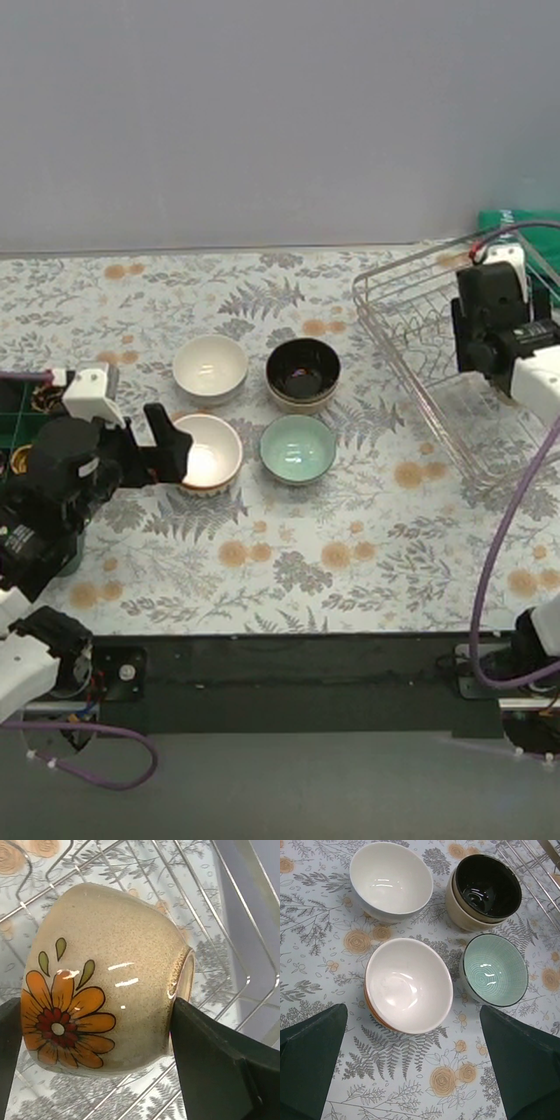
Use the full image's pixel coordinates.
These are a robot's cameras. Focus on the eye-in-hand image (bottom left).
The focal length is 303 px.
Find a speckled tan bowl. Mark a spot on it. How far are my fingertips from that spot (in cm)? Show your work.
Where the fingertips would meet: pixel (97, 1005), depth ~ 14.9 cm
Speckled tan bowl: pixel (115, 970), depth ~ 12.8 cm
Forward = object depth - fingertip depth = 12.8 - 14.9 = -2.1 cm
Right of the fingertips ~ 0.8 cm
Down from the fingertips ~ -1.7 cm
Distance = sqrt(forward**2 + right**2 + down**2) = sqrt((-2.1)**2 + 0.8**2 + (-1.7)**2) = 2.8 cm
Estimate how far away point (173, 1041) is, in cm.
14.0
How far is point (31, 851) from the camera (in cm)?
28.3
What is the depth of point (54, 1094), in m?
0.297
